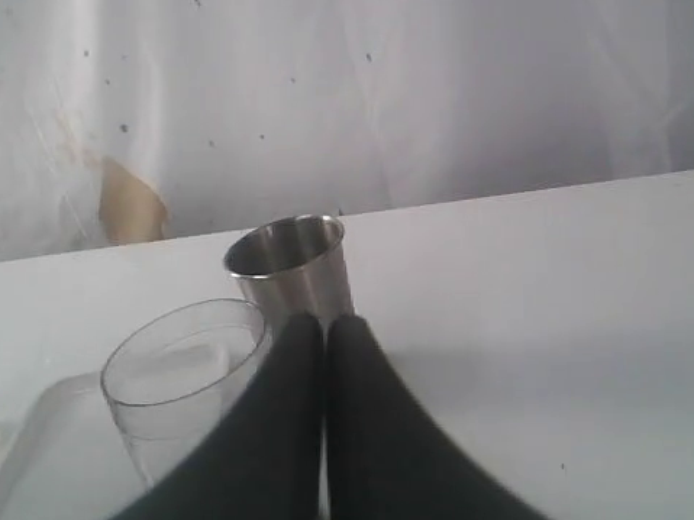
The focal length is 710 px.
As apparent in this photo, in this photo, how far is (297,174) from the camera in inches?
31.34

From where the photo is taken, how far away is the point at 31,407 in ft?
1.87

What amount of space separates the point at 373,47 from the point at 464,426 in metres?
0.42

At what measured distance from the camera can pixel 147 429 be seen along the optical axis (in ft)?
1.02

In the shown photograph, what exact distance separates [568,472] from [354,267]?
0.985ft

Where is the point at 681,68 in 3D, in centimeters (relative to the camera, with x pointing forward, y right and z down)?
(64.8, 30.0, -17.2)

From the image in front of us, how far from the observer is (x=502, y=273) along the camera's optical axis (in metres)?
0.56

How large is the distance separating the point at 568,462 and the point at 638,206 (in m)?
0.30

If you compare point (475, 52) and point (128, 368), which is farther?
point (475, 52)

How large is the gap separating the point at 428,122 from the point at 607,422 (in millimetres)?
408

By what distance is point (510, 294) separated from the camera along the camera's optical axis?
529 millimetres

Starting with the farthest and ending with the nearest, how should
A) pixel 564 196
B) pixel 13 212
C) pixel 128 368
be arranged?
1. pixel 13 212
2. pixel 564 196
3. pixel 128 368

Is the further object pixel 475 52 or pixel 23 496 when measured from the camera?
pixel 475 52

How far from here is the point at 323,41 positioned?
2.349ft

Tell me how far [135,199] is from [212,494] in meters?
0.85

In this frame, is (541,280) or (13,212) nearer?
(541,280)

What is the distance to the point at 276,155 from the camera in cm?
79.2

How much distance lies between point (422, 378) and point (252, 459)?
39.7 centimetres

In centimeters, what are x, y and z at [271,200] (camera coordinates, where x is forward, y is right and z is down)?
(82.1, -8.7, -6.9)

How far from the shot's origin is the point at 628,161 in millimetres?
699

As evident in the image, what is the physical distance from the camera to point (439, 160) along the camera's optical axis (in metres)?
0.74

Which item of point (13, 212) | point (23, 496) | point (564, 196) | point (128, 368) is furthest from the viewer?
point (13, 212)

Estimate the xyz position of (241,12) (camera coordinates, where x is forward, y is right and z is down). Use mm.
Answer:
(723, -110, -258)
